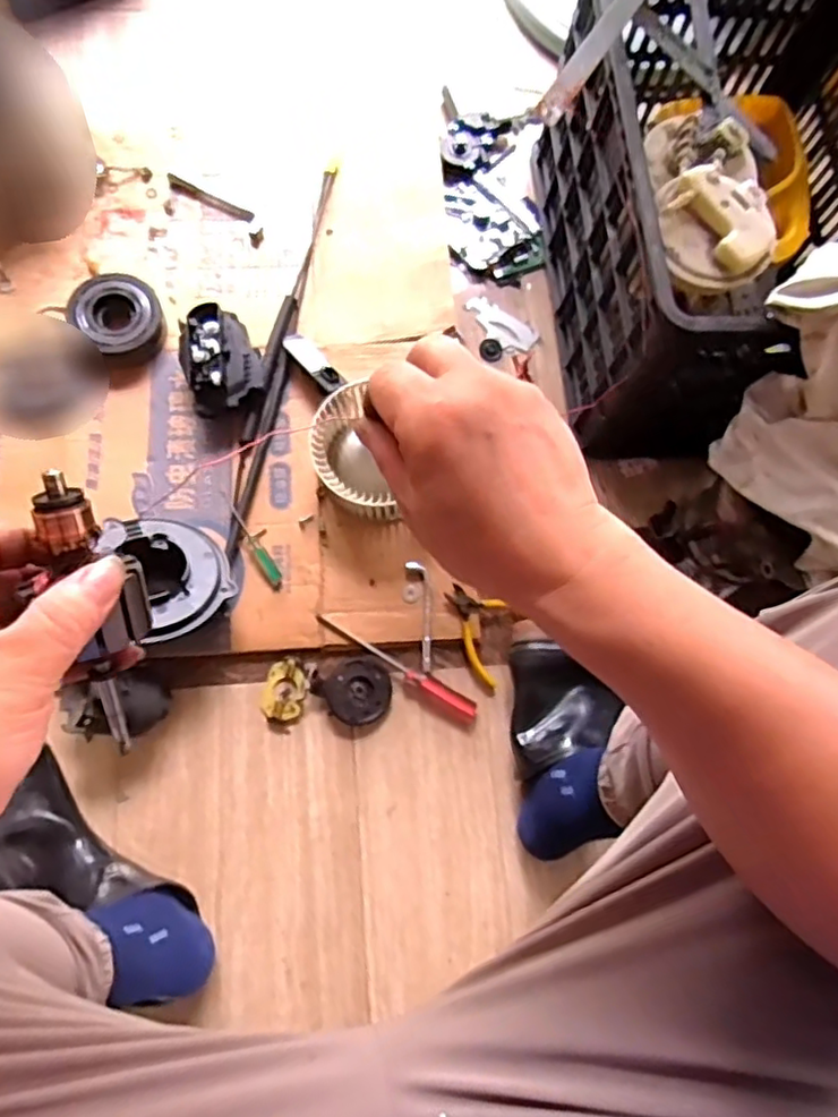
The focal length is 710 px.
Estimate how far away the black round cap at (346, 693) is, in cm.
76.8
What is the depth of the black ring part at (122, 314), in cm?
83.0
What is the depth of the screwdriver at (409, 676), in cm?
77.5
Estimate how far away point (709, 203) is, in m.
0.65
